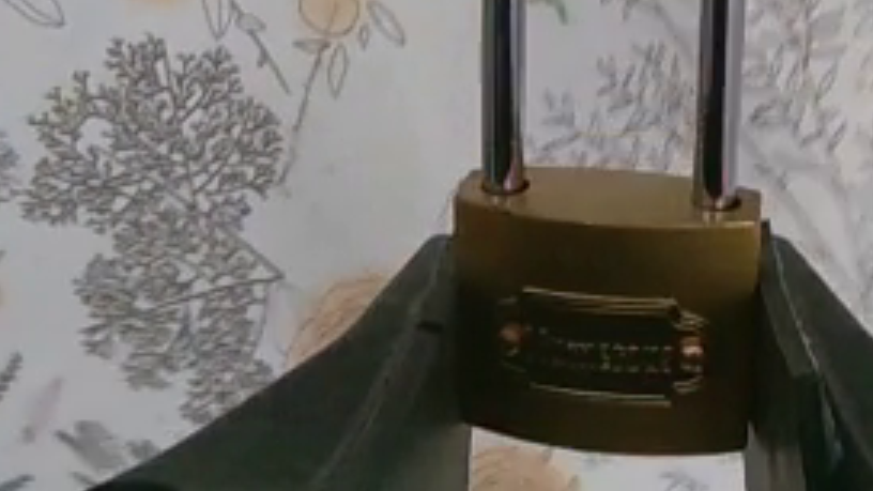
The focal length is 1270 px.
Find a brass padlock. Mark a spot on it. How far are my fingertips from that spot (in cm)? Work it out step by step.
Where the fingertips would meet: pixel (615, 263), depth ≈ 14.9 cm
Brass padlock: pixel (608, 280), depth ≈ 12.0 cm
Forward = object depth − fingertip depth = 12.0 − 14.9 = -2.9 cm
Right of the fingertips ≈ 0.0 cm
Down from the fingertips ≈ -0.2 cm
Straight-line distance = √(forward² + right² + down²) = √((-2.9)² + 0.0² + (-0.2)²) = 2.9 cm
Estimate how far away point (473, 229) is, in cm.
12.4
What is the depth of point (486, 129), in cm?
13.0
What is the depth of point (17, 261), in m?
0.276
